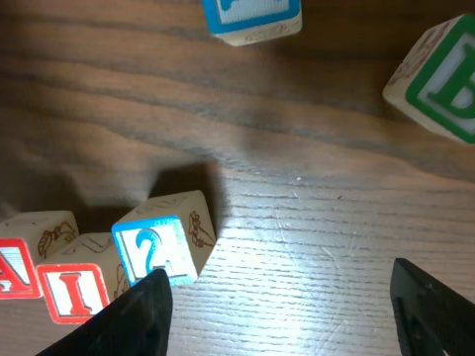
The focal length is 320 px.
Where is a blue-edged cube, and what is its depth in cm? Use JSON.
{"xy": [246, 21], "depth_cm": 9.9}
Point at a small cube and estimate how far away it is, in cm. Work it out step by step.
Pixel: (164, 237)
Edge pixels: (120, 254), (213, 229)
Size in the image = √((213 − 120)² + (254 − 229)²) = 96 px
Real size ≈ 3.9 cm
Distance = focal length × real size ÷ size in the image = 320 × 3.9 ÷ 96 = 13.0 cm
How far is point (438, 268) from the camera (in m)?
0.15
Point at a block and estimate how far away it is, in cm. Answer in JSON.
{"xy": [464, 75], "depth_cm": 9.7}
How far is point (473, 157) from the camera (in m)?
0.13
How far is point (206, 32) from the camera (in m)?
0.13
